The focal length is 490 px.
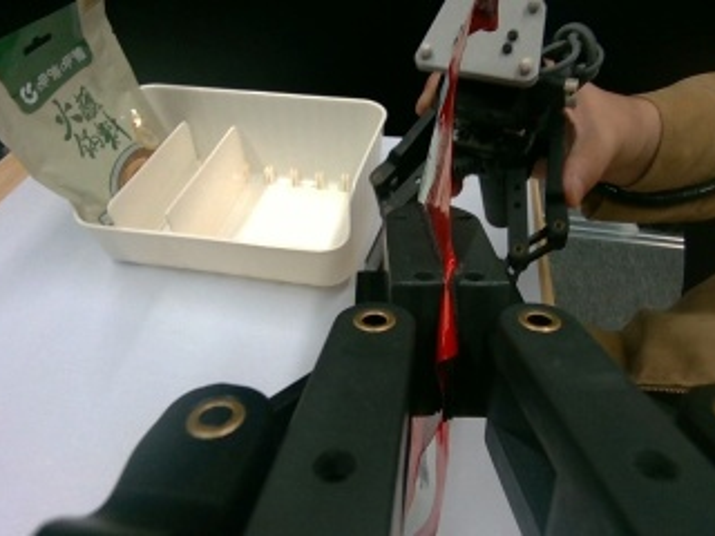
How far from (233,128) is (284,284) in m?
0.15

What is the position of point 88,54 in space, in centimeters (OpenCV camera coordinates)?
(-20.2, -16.1, 38.1)

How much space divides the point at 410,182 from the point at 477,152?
0.04m

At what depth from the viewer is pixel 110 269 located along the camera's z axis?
16.55 inches

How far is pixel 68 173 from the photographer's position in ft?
1.23

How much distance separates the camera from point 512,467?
0.07 meters

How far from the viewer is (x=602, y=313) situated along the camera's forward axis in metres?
1.15

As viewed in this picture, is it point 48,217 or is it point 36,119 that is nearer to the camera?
point 36,119

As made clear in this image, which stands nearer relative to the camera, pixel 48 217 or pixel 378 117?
pixel 378 117

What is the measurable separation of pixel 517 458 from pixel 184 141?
449mm

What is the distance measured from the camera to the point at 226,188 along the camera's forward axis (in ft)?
1.46

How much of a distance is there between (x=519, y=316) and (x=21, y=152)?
374 mm

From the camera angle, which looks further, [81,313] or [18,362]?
[81,313]

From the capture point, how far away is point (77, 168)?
1.255 feet

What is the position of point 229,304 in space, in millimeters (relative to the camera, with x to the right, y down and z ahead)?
(-99, 29, 386)

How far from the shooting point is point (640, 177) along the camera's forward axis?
0.32 metres

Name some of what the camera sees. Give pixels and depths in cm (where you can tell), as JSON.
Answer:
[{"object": "pouch", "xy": [61, 106], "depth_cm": 37.0}, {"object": "packet", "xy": [443, 278]}, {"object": "tray", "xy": [258, 240]}]

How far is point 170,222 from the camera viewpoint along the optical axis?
372mm
